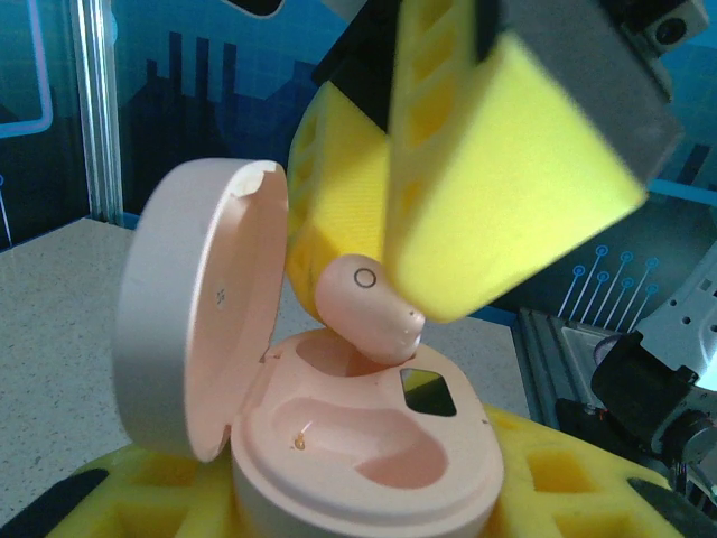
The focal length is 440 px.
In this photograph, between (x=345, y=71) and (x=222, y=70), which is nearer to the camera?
(x=345, y=71)

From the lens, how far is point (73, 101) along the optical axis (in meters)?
0.66

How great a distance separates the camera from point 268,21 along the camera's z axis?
0.60 m

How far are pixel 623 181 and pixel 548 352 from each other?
1.942 ft

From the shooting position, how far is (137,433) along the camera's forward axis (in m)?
0.05

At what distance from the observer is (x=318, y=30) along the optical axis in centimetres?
59.5

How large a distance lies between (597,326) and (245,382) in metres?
0.74

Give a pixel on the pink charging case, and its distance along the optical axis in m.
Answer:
(370, 455), 0.061 m

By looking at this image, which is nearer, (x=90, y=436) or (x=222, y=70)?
(x=90, y=436)

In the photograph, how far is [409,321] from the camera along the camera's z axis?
75 millimetres

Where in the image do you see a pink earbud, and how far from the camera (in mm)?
(368, 300), 75 mm

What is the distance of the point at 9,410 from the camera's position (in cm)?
36.9

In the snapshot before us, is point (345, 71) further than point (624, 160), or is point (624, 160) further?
point (345, 71)

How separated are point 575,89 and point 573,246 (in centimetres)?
2.3

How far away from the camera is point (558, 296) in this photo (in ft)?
2.23

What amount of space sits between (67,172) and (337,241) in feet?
2.48

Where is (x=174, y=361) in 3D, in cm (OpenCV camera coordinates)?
(-1.8, 0.9, 4.2)

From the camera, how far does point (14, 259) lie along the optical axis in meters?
0.57

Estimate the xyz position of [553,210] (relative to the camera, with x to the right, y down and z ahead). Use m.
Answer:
(0.029, -0.009, 0.064)
